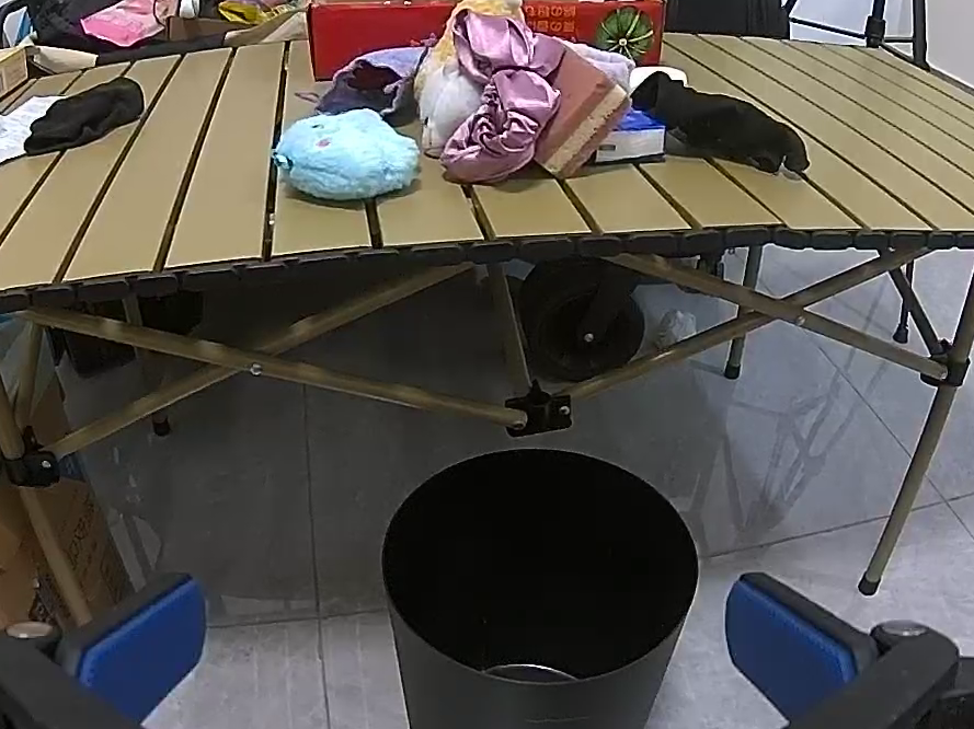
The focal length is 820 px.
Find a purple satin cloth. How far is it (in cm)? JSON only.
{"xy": [502, 96], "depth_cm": 46.3}
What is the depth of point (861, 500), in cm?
96.1
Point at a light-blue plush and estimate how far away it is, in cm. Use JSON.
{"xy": [348, 159], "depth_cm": 45.6}
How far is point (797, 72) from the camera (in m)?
0.782
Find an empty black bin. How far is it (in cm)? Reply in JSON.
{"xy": [540, 611], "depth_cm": 71.7}
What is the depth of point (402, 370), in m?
1.194
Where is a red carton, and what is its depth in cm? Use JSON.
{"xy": [584, 20], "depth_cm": 69.5}
